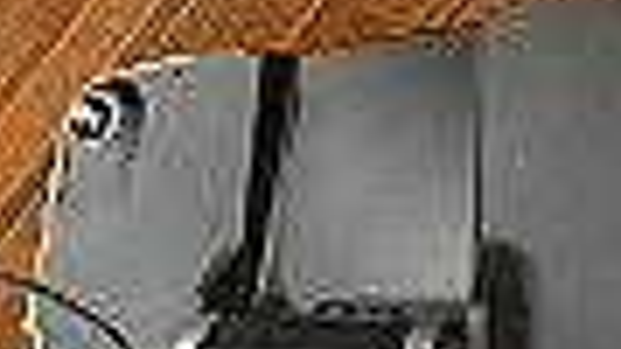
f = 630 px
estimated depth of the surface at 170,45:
0.944 m.
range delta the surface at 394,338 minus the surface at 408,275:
-0.126 m.
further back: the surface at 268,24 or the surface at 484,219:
The surface at 268,24.
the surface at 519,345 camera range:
0.381 m.
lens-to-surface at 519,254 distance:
0.402 m.
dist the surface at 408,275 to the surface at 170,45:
0.612 m.
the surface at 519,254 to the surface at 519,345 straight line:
0.058 m.
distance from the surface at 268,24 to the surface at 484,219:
0.544 m.
